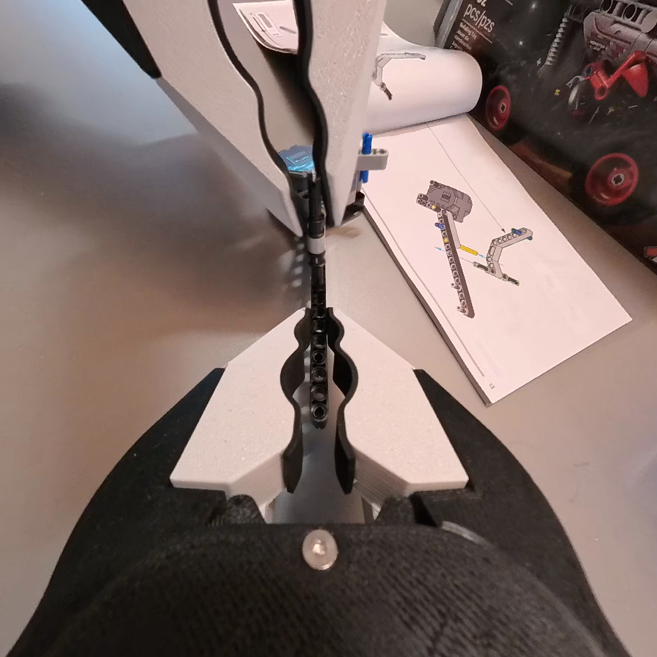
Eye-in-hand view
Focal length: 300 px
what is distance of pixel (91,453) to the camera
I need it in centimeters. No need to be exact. Around 13 cm.
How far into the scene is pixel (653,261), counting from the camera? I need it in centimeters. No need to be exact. Around 23 cm.
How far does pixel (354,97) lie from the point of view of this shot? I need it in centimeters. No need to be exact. Around 9 cm.
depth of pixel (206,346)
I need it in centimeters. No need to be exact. Around 15 cm.
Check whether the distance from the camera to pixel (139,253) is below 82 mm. No.
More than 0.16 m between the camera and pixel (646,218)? Yes.
